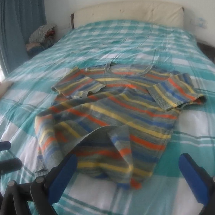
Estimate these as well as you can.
[request] Depth of the point at x=126, y=50 from the viewer? Use m. Roughly is fine. Format: JSON
[reply] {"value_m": 0.57}
[request] Give me the direct distance from the point at x=86, y=81 to the point at x=140, y=123. Use m. Roughly is fine. Format: JSON
[reply] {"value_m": 0.23}
[request] How far off is the point at x=174, y=142 from the point at x=126, y=50? Use m. Roughly is fine. Format: JSON
[reply] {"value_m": 0.53}
[request] From this vantage point, how far off is the point at x=174, y=142? Use m. Roughly is fine. Format: JSON
[reply] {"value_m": 0.18}
[request] Is it the point at x=84, y=137 or the point at x=86, y=81 that's farther from the camera? Format: JSON
[reply] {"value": "point at x=86, y=81"}
